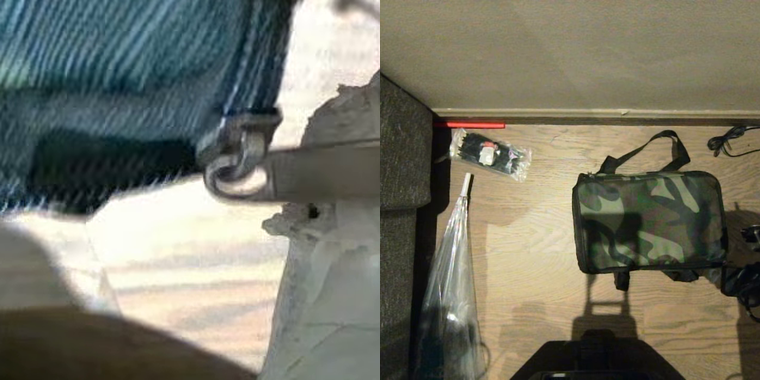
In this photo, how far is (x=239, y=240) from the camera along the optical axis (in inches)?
14.04

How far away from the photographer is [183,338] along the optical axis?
0.410m

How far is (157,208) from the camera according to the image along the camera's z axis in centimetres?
35.1

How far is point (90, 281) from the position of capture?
0.388m

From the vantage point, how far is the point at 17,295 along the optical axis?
40.3cm

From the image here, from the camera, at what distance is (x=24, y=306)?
40.6 centimetres

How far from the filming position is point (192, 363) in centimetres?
42.3
